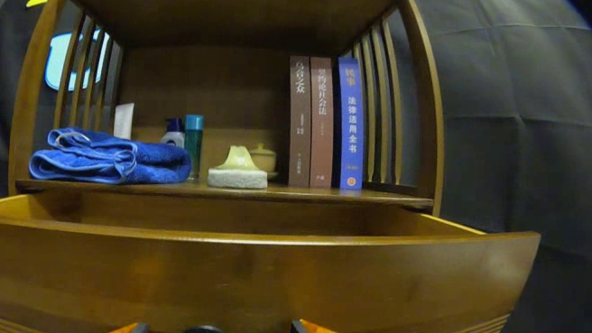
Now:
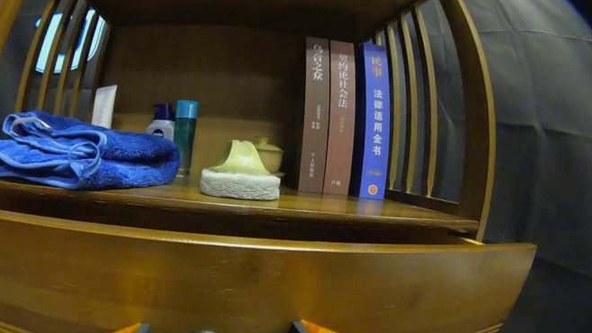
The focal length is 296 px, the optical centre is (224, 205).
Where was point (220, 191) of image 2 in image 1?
[222, 183]
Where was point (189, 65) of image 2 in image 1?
[194, 83]
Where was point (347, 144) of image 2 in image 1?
[327, 145]
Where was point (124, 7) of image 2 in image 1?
[134, 32]
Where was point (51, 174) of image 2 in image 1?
[97, 174]
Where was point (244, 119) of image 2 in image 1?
[241, 128]
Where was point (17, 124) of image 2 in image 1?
[61, 137]
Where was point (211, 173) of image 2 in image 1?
[215, 171]
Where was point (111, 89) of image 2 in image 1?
[129, 106]
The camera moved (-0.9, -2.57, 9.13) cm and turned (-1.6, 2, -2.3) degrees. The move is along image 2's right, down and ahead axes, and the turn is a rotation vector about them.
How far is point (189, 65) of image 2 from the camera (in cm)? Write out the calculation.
Same point in image 1: (194, 83)
Lens distortion: too large to triangulate
Depth ~ 51.7 cm
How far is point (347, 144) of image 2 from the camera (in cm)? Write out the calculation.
Same point in image 1: (327, 145)
Lens distortion: too large to triangulate
Depth ~ 38.2 cm
